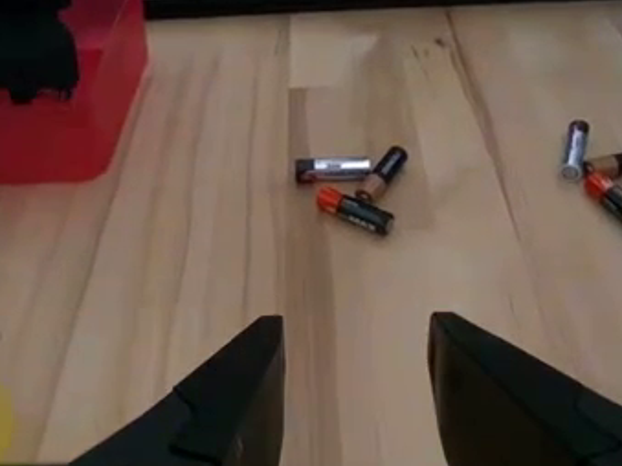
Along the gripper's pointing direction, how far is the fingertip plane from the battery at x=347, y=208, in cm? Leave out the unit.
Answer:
25.1
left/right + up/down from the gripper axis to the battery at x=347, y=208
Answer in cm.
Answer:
right 1.3 / down 5.0
